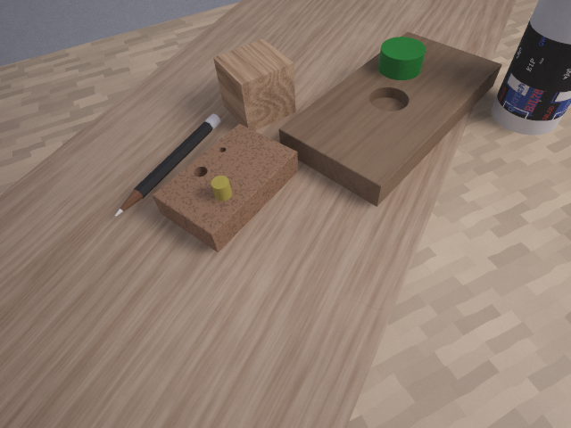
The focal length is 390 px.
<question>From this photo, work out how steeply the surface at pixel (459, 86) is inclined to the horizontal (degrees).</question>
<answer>0</answer>
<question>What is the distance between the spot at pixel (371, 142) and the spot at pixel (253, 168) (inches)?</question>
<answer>3.6</answer>
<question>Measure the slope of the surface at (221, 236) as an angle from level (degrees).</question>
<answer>90</answer>
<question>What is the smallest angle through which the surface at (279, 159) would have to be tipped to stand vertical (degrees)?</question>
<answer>89</answer>
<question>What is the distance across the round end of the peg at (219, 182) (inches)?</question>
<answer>0.5</answer>
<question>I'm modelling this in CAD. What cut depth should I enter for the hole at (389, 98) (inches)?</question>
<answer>0.4</answer>
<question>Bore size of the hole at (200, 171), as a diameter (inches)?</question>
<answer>0.4</answer>
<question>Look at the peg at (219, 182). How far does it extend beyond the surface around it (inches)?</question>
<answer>0.5</answer>
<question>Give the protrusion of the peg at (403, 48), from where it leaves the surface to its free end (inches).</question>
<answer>0.8</answer>
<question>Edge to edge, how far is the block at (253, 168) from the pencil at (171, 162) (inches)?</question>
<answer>0.8</answer>
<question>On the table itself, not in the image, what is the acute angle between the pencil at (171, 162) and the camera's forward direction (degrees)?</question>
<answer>35</answer>
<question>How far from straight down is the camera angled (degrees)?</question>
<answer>38</answer>
